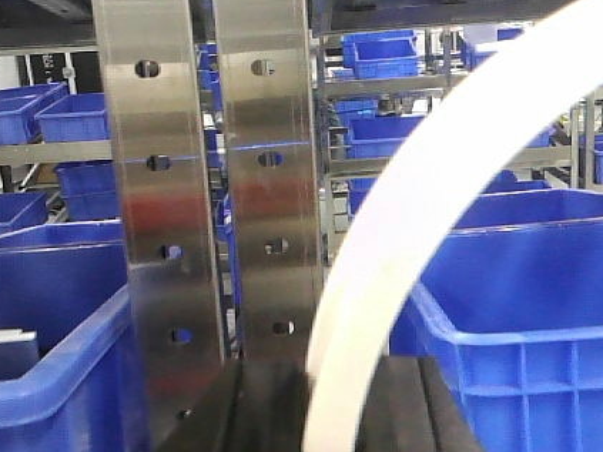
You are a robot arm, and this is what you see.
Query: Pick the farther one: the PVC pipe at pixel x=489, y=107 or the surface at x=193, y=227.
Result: surface at x=193, y=227
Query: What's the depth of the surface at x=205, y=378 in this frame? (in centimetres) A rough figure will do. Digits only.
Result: 39
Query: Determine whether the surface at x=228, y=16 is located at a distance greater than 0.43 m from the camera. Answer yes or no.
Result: No
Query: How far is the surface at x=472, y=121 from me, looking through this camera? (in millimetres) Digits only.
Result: 93
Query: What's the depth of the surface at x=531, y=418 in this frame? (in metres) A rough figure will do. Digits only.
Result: 0.33
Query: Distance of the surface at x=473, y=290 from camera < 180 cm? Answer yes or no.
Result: Yes
